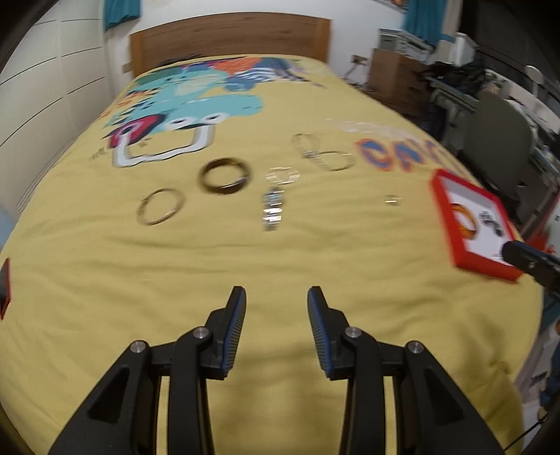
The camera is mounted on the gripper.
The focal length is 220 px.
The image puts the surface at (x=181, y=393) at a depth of 5 cm.
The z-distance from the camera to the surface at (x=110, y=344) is 15 cm.
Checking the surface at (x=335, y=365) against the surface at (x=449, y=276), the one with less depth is the surface at (x=335, y=365).
